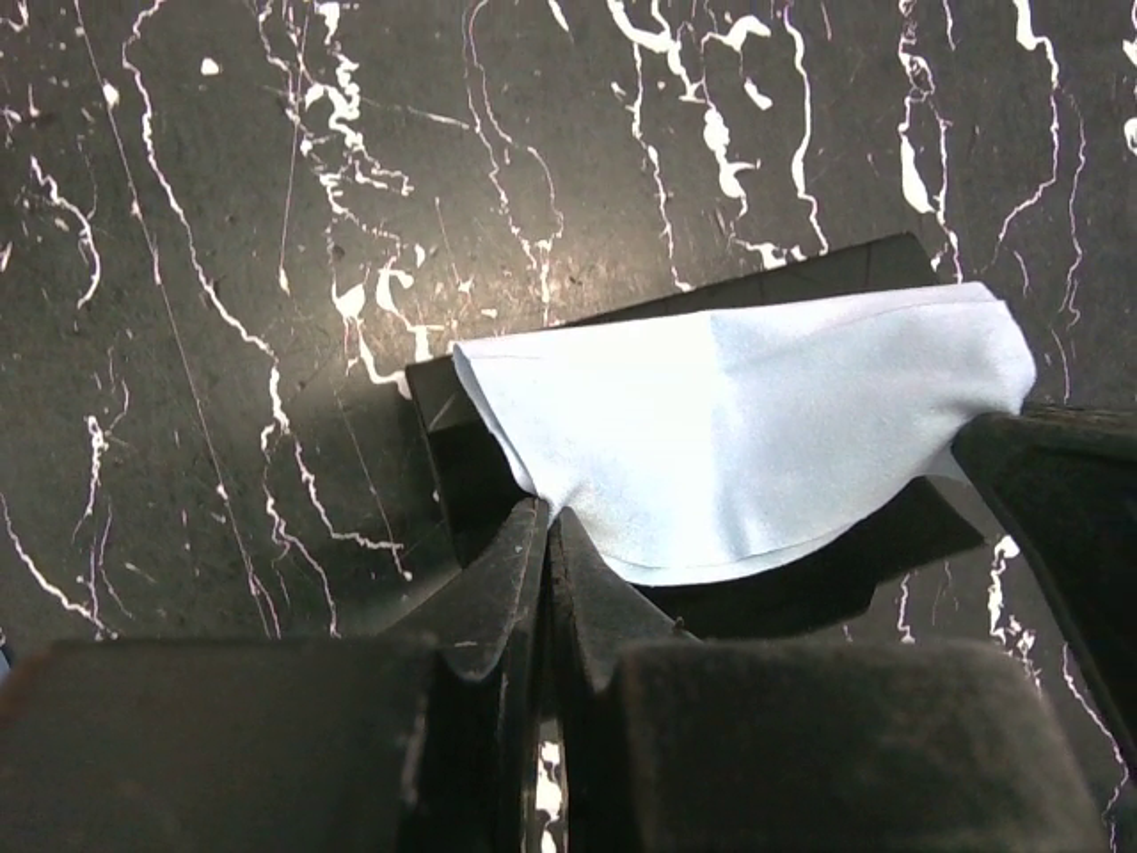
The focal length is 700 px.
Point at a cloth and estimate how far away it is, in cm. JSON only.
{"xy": [716, 443], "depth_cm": 16.1}
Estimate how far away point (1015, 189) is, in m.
0.25
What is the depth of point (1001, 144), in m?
0.25
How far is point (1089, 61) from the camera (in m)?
0.25
